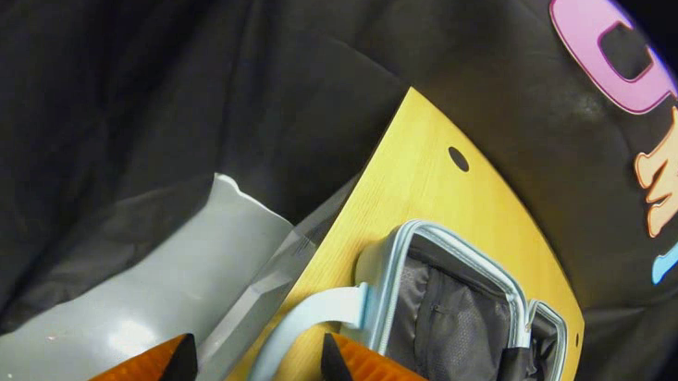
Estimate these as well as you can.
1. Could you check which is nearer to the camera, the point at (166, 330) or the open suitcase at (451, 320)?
the open suitcase at (451, 320)
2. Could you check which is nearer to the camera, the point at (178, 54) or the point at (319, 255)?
the point at (319, 255)
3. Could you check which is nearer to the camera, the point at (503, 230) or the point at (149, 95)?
the point at (149, 95)
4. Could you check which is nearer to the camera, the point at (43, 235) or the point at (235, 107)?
the point at (43, 235)
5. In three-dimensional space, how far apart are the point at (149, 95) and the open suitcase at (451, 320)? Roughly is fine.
around 54cm
